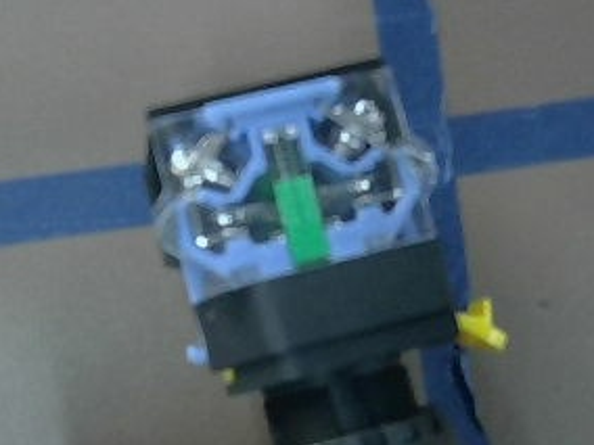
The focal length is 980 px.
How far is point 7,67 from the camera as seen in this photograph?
5.96 inches

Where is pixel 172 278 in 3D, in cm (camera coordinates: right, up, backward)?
(-1.9, -0.9, -15.4)

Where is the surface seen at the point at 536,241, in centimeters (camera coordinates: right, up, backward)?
(3.9, -0.3, -16.0)

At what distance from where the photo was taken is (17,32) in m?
0.152

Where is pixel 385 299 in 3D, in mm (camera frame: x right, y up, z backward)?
(11, -10, -123)

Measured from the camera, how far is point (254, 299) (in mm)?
124

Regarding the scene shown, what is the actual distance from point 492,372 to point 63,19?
0.287ft

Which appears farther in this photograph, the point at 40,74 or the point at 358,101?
the point at 40,74

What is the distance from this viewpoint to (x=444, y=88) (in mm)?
159

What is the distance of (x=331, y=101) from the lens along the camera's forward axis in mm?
128

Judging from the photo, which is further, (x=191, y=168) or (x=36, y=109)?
(x=36, y=109)

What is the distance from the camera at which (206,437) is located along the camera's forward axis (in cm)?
15.4

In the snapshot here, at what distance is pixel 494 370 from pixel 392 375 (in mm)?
38

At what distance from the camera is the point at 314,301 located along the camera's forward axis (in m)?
0.122

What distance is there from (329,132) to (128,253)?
0.043m

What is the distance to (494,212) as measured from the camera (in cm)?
16.0

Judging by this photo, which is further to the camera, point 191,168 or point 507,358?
point 507,358

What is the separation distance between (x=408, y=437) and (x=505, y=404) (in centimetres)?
4.1

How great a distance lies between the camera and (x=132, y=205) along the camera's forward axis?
15.3 cm

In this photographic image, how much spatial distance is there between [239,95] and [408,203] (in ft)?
0.085

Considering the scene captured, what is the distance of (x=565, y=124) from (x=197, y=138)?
66 millimetres
